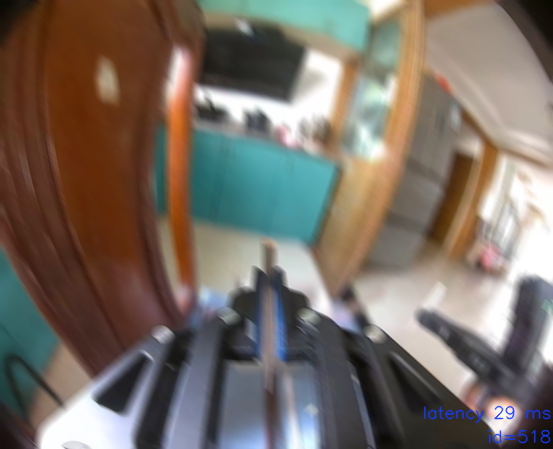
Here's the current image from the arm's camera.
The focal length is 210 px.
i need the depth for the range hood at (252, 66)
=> 147 centimetres.
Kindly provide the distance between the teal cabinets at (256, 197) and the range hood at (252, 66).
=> 117 centimetres.
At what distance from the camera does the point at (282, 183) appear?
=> 159 centimetres.
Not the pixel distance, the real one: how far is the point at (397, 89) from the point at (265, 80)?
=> 113 centimetres.
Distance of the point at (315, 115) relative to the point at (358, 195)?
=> 107 centimetres.
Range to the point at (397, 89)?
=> 91 centimetres.
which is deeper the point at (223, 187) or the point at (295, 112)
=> The point at (295, 112).
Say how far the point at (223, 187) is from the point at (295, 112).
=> 104 centimetres.
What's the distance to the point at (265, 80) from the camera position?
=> 157 centimetres.
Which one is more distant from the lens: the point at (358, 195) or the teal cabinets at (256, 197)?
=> The teal cabinets at (256, 197).
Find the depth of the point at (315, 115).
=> 187 centimetres.
